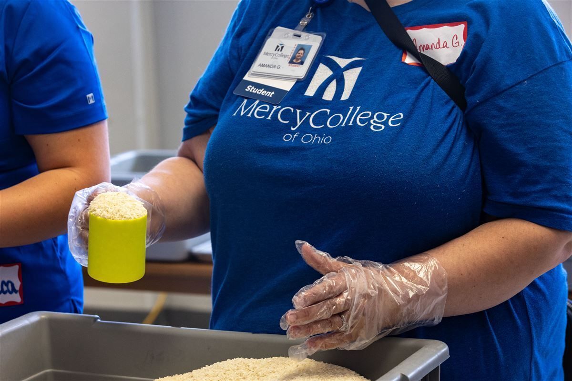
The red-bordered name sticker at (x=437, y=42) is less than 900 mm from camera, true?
no

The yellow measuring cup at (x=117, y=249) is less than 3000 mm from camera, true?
yes

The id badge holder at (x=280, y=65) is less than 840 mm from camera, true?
no

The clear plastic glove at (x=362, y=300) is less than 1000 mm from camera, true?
no

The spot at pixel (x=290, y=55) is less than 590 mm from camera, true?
no

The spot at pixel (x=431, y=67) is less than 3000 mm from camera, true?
yes

